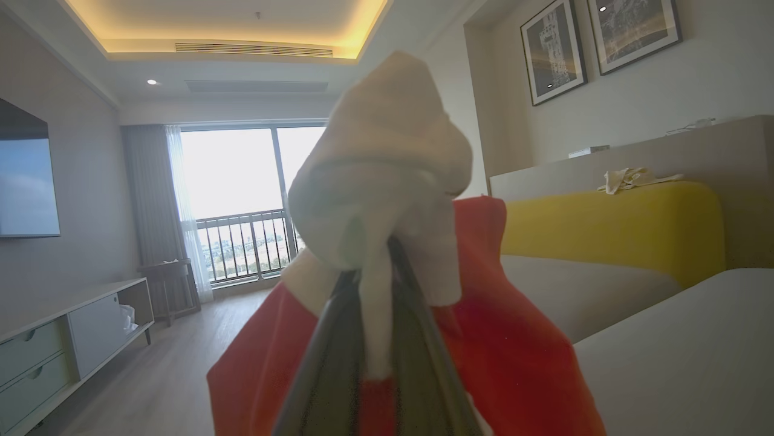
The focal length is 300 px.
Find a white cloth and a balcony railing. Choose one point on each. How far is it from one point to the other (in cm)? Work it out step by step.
White cloth: pixel (632, 177), depth ≈ 126.7 cm
Balcony railing: pixel (248, 250), depth ≈ 343.6 cm
Difference in the image plane ≈ 273.1 cm
Depth difference = 343.6 - 126.7 = 216.9 cm
Straight-line distance = sqrt(difference in the image plane^2 + depth difference^2) = sqrt(273.1^2 + 216.9^2) = 348.8 cm
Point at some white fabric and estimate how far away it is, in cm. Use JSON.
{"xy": [584, 294], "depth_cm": 93.9}
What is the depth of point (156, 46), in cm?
228.9
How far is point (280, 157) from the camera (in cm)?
359.3
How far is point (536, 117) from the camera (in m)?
2.20
